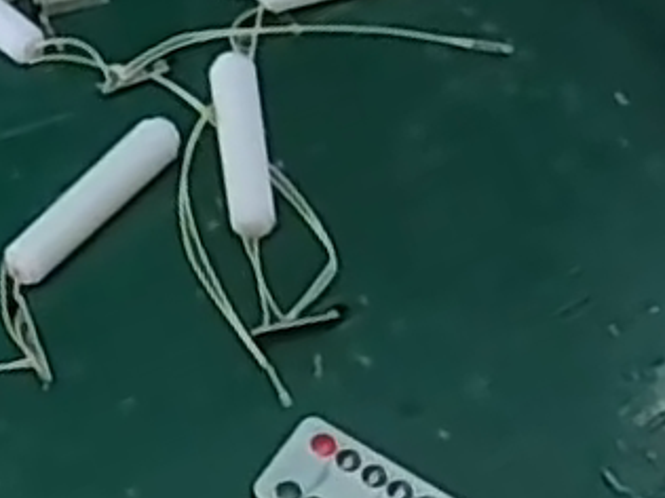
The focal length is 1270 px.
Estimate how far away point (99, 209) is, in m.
0.484
